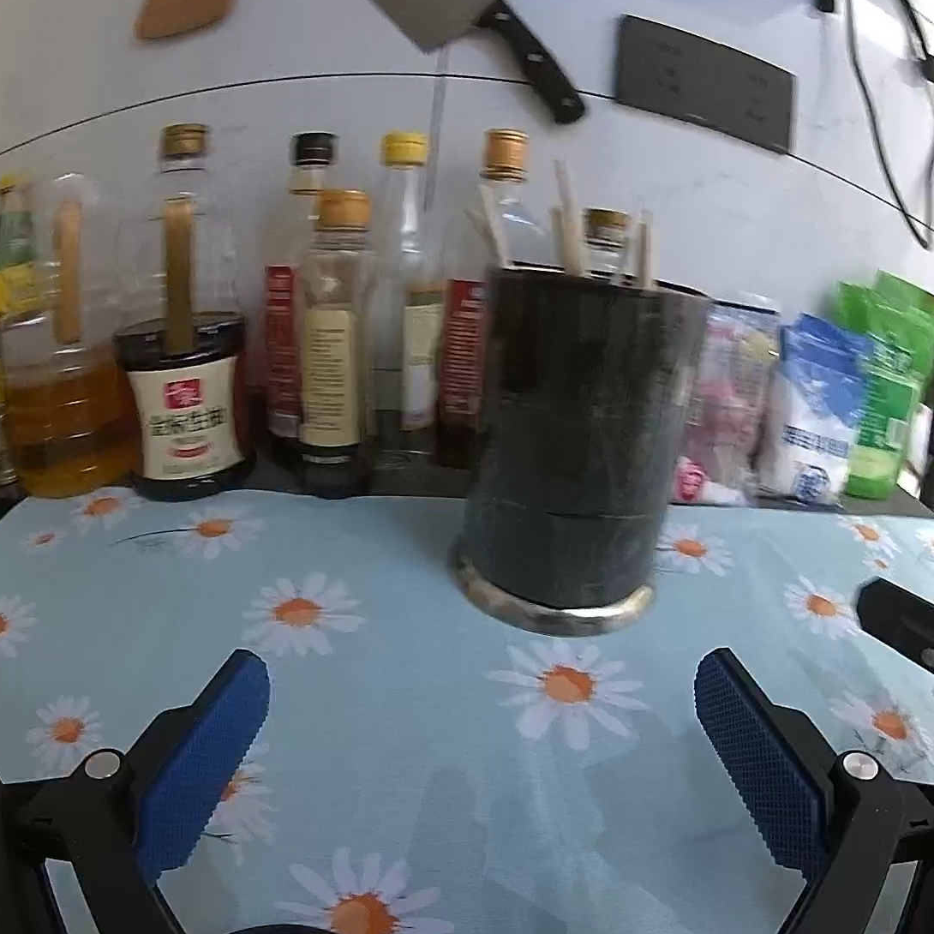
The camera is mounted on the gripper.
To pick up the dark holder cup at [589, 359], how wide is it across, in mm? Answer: About 91 millimeters.
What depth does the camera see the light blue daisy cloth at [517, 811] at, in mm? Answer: About 164 millimeters.
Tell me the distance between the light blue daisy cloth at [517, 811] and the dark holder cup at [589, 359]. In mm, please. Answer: About 170 millimeters.
